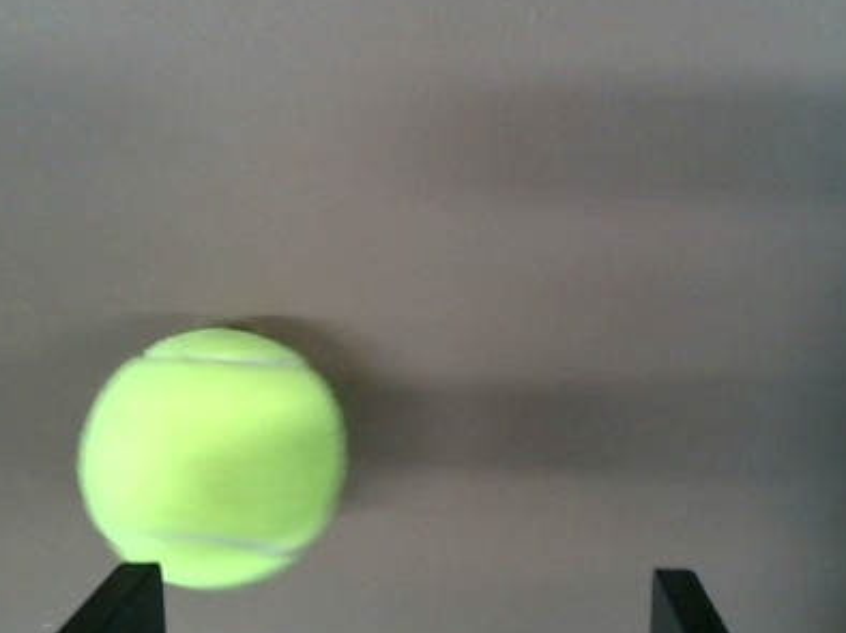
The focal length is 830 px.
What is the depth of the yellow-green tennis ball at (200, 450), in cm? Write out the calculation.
Physical span ~ 7.5 cm
Edges: (97, 394), (329, 520)
Span in pixels = sqrt((329 - 97)**2 + (520 - 394)**2) = 264 px
Depth = focal length * physical span / span in pixels = 830 * 7.5 / 264 = 23.6 cm
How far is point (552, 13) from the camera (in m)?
0.227
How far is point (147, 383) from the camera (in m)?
0.226
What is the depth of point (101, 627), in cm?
12.5
